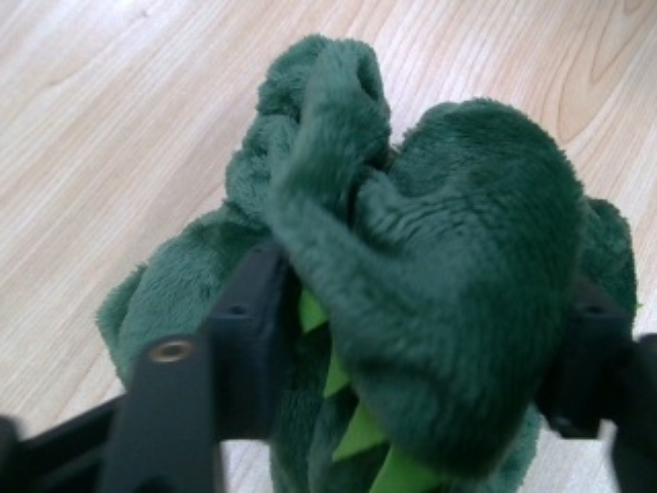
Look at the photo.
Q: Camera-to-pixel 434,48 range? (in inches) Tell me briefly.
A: Roughly 8.7 inches.
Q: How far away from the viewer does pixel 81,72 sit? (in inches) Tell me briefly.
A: Approximately 8.6 inches.
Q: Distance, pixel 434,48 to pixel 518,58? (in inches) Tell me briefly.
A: Close to 1.7 inches.
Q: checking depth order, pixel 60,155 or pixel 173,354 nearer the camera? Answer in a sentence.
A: It's pixel 173,354.
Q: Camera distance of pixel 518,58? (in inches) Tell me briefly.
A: Somewhere near 8.6 inches.
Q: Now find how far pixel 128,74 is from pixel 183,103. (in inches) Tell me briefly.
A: Approximately 1.3 inches.
